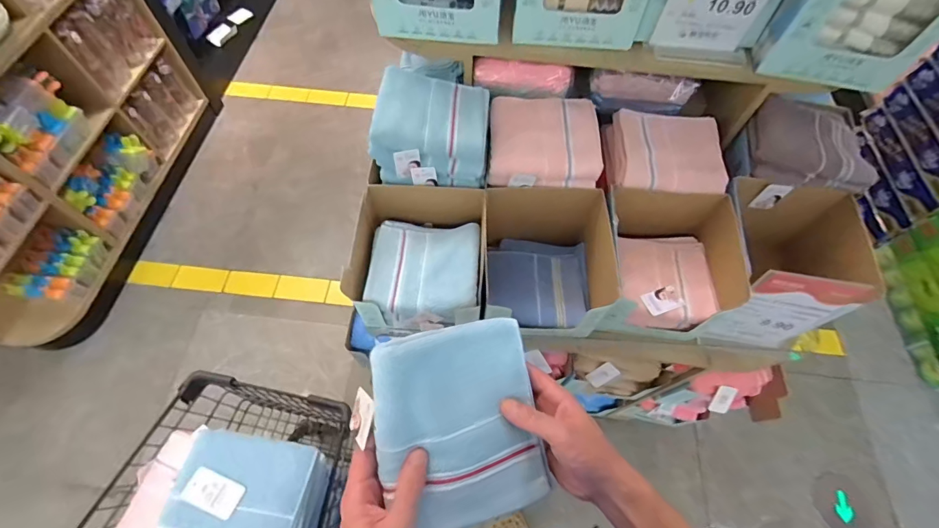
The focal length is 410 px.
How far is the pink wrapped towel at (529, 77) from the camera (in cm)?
73.6
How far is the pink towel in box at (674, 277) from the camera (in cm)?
73.6
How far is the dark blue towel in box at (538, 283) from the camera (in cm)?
76.8
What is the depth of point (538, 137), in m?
0.660
